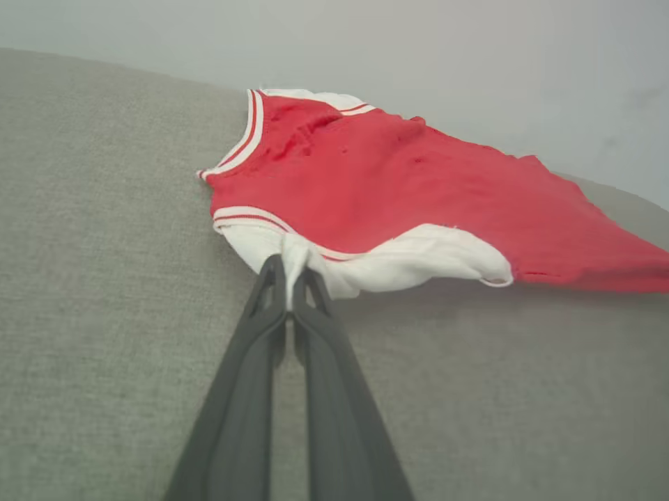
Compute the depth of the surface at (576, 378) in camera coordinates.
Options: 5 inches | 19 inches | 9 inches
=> 9 inches
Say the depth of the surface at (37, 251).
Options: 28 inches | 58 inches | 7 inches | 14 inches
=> 7 inches
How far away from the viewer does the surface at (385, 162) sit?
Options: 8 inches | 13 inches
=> 13 inches
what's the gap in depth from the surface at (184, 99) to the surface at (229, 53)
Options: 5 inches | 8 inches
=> 8 inches
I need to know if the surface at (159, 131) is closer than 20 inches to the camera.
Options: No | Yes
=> Yes
